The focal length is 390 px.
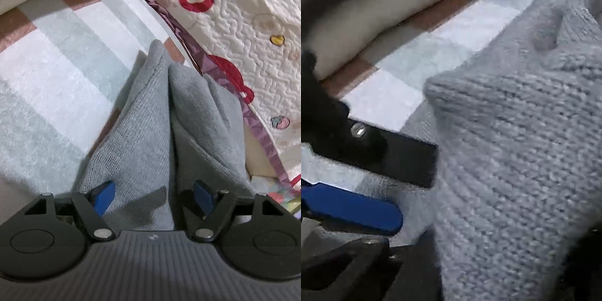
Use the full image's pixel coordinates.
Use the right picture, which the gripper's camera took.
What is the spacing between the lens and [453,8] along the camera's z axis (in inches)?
15.80

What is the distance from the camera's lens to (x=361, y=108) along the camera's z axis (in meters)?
0.328

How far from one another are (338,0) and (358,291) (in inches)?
12.44

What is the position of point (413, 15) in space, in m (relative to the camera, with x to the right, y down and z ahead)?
(-0.045, -0.150, 0.415)

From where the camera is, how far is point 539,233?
0.230 feet

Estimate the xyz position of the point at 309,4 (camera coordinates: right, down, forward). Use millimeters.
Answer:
(-131, -126, 316)

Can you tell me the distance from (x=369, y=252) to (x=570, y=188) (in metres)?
0.048

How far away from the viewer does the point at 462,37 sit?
0.353m

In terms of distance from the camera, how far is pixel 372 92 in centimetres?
33.9

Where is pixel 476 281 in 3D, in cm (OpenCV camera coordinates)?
(0.4, 2.5, 7.1)

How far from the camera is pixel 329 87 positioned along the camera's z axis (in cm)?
36.9

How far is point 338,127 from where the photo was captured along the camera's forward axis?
134 millimetres

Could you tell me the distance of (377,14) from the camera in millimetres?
364

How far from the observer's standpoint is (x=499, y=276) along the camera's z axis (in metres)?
0.070
